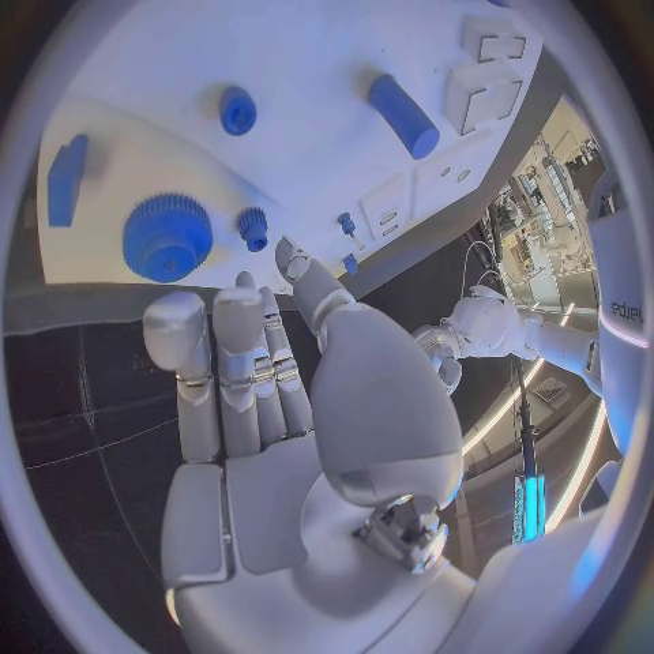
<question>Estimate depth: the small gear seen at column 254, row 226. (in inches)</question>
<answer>4.7 inches.</answer>
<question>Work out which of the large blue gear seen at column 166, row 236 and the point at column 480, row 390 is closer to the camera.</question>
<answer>The large blue gear seen at column 166, row 236.</answer>
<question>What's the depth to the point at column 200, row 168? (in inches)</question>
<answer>2.9 inches.</answer>
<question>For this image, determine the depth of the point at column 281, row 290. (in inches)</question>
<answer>11.3 inches.</answer>
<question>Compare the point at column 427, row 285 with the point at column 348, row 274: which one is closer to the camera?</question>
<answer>The point at column 348, row 274.</answer>
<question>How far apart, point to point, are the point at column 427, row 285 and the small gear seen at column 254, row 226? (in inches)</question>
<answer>31.0 inches.</answer>
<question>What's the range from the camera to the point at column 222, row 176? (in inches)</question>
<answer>3.4 inches.</answer>
